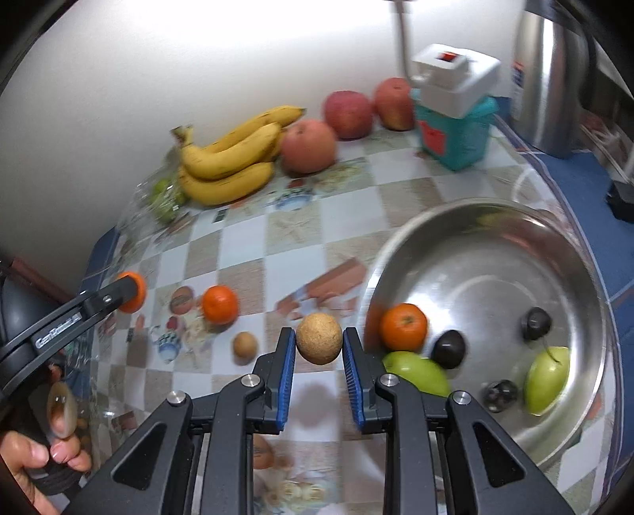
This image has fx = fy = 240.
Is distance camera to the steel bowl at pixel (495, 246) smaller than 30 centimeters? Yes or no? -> yes
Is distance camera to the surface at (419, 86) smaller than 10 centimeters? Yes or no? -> no
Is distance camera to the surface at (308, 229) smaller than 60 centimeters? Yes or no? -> yes
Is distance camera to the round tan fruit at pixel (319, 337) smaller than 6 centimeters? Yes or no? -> no
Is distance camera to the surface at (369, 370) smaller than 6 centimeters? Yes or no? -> no
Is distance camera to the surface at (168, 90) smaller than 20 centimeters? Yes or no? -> no
